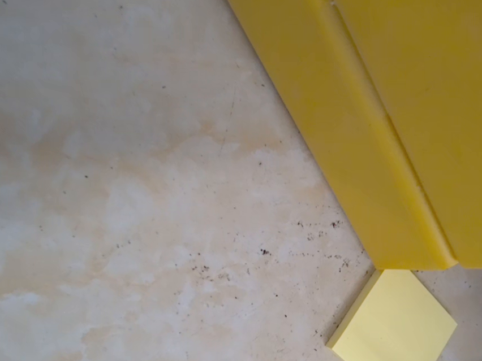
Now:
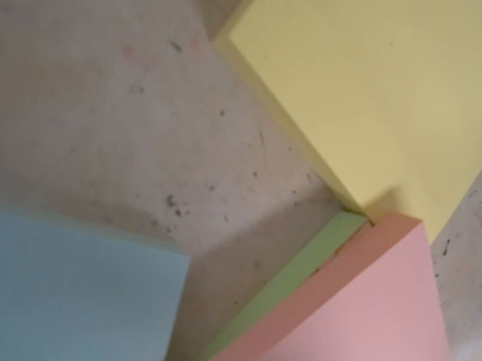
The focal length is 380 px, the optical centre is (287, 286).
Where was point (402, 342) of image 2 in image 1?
out of view
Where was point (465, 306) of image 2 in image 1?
out of view
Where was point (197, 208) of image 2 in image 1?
out of view
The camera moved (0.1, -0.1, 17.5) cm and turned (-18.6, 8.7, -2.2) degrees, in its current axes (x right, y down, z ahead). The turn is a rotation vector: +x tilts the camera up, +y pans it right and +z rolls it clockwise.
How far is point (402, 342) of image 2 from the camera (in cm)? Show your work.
Match in image 1: out of view, so can't triangulate
Depth by eye ≈ 10.1 cm
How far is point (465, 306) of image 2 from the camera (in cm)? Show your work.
Match in image 1: out of view, so can't triangulate
Depth by eye ≈ 15.2 cm
